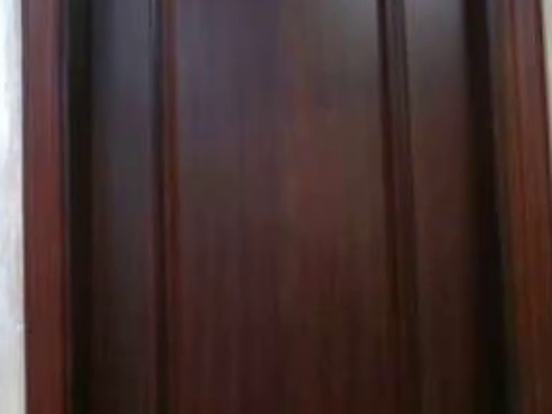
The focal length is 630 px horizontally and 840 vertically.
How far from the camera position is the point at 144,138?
1096mm

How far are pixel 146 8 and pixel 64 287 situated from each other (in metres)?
0.41

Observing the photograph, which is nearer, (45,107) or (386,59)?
(45,107)

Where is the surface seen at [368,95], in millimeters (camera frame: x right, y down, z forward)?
(153, -138, 1101)

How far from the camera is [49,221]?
0.97 m

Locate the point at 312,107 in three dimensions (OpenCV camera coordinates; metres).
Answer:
(0.059, -0.124, 1.101)

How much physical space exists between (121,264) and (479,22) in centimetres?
65.6

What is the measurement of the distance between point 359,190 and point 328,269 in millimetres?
112

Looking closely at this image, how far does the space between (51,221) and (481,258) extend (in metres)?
0.68

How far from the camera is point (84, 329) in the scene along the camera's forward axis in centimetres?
100.4

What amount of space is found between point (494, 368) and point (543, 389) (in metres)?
0.09

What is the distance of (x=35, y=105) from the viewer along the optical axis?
1.00 meters

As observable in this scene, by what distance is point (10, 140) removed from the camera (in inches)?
40.17

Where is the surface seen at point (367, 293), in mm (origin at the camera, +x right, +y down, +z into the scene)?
(148, 107, 1054)

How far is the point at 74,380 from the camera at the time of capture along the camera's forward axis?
956mm

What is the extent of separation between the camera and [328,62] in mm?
1112

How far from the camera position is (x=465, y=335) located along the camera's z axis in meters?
1.03

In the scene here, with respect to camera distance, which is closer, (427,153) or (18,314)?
(18,314)

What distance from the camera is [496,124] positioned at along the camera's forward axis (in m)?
1.01

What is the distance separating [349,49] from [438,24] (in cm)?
14.9

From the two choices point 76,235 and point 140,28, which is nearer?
point 76,235
